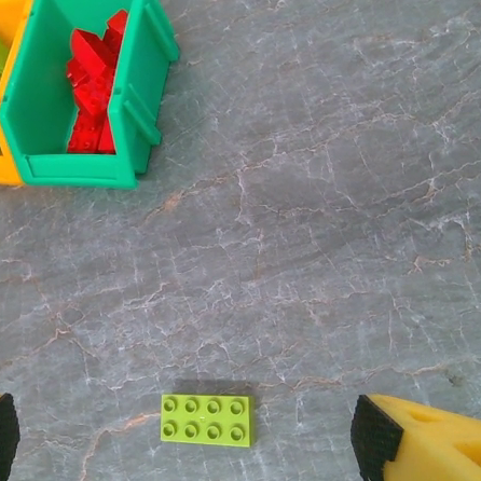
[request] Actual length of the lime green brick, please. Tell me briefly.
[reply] Somewhere around 0.063 m.
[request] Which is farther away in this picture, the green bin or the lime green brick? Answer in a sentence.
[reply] The green bin is deeper.
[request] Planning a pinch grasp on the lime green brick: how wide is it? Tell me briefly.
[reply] 0.031 m
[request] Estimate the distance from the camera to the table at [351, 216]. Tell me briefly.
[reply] 0.306 m or so.
